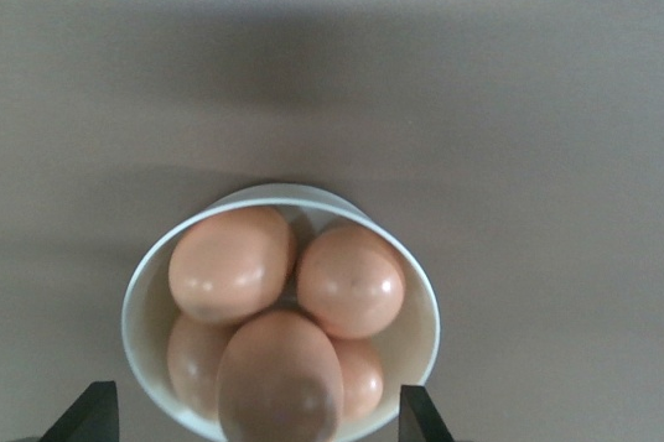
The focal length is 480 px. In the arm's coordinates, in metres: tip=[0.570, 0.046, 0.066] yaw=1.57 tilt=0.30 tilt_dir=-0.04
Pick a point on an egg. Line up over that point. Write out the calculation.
Egg: pixel (280, 374)
Where the gripper would land: (263, 396)
Error right in the picture ≈ 0.006 m
Error up in the picture ≈ 0.015 m
Picture right, in the arm's axes = (cos(yaw), sin(yaw)) = (cos(1.57), sin(1.57)) = (0.001, 1.000)
Picture up, in the arm's axes = (-sin(yaw), cos(yaw)) = (-1.000, 0.001)
Move = error right × picture right + error up × picture up = 0.006 × (0.001, 1.000) + 0.015 × (-1.000, 0.001) = (-0.015, 0.006) m
Goal = tip + move = (0.570, 0.046) + (-0.015, 0.006) = (0.555, 0.052) m
Length of the move = √((-0.015)² + 0.006²) = 0.016 m
Already lined up (within 0.02 m)? 0.016 < 0.02, so yes
